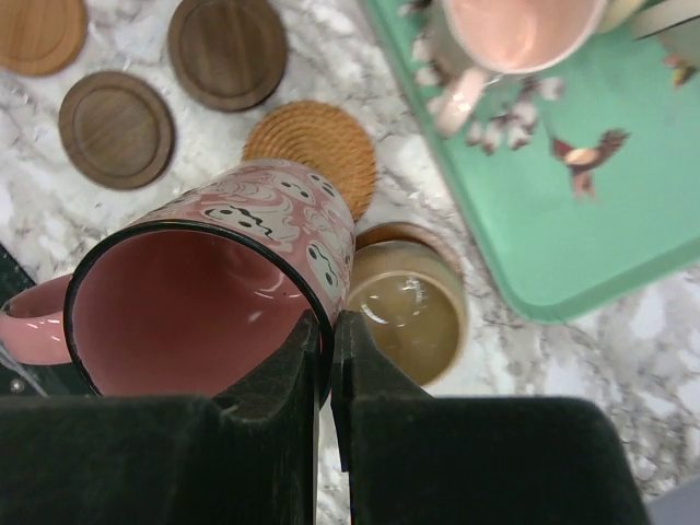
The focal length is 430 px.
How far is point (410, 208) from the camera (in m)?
0.351
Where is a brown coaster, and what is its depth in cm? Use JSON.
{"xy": [388, 232], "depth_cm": 34.6}
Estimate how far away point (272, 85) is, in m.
0.324
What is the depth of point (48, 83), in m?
0.331
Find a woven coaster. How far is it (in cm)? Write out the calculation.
Position in the image: (310, 146)
Edges: (263, 119), (376, 179)
Span in pixels = sqrt((376 - 263)^2 + (179 - 119)^2) = 128 px
Physical span ≈ 9.9 cm
Distance = focal length * physical span / span in pixels = 430 * 9.9 / 128 = 33.3 cm
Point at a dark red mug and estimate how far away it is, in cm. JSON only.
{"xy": [219, 295], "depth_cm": 20.4}
